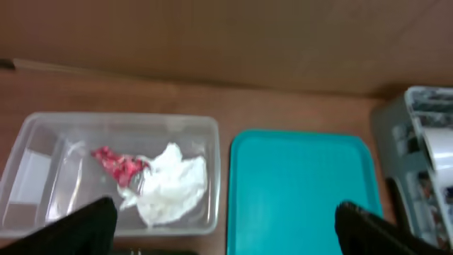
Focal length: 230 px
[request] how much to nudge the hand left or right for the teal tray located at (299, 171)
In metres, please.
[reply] right: 0.151 metres
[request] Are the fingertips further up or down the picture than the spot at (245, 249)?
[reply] up
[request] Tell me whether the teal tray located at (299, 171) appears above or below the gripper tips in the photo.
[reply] above
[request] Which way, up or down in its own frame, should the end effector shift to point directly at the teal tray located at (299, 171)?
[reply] down
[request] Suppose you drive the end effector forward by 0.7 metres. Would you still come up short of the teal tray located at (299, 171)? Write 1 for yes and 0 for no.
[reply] 0
